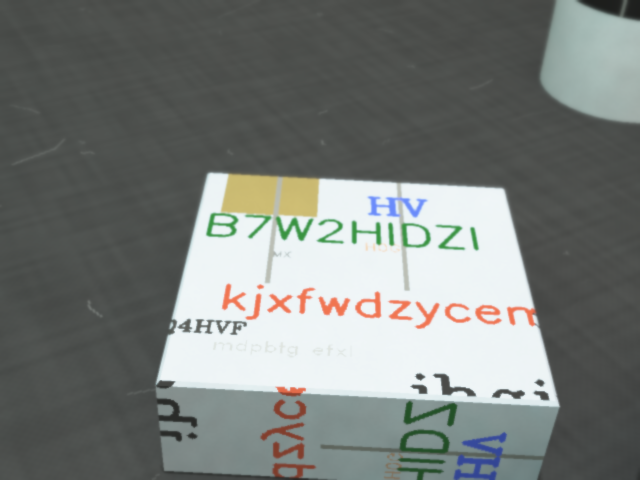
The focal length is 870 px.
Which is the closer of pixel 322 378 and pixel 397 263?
pixel 322 378

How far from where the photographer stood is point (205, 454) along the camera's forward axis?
0.19 m

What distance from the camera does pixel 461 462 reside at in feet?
0.61

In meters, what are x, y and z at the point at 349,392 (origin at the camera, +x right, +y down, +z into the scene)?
(0.006, 0.031, 0.175)

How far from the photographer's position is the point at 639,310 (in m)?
0.24

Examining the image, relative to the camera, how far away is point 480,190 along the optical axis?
0.24m

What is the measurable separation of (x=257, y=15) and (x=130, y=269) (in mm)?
189

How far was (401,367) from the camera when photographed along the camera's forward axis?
0.18m

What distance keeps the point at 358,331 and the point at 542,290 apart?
81mm

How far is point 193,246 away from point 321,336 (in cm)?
4.3

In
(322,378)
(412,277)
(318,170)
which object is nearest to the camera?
(322,378)

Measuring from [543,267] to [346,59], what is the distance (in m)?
0.15

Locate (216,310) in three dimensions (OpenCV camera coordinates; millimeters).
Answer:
(-23, 16, 193)

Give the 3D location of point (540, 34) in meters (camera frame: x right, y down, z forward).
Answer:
(0.100, -0.094, 0.395)

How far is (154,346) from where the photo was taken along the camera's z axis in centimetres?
22.3

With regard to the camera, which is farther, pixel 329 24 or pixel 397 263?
pixel 329 24

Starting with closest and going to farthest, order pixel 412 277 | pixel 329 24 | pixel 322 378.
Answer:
pixel 322 378
pixel 412 277
pixel 329 24

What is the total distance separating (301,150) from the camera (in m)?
0.30

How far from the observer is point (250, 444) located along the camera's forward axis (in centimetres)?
18.5

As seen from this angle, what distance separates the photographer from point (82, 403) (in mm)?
207

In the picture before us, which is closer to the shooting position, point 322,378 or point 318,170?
point 322,378

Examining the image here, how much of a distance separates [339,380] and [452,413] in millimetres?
24

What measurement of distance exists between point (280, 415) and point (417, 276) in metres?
0.05
